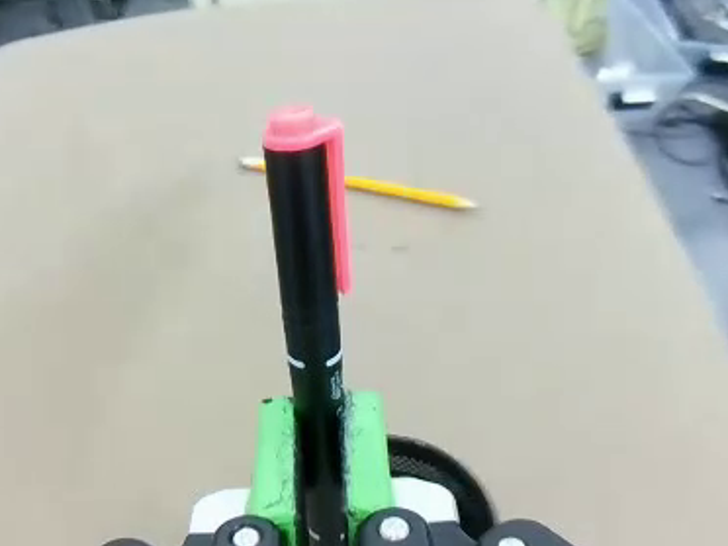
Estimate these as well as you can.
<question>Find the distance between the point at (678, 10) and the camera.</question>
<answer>212.3 cm</answer>
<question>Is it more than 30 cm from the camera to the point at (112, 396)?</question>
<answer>yes</answer>
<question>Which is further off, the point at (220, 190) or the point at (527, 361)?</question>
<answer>the point at (220, 190)</answer>
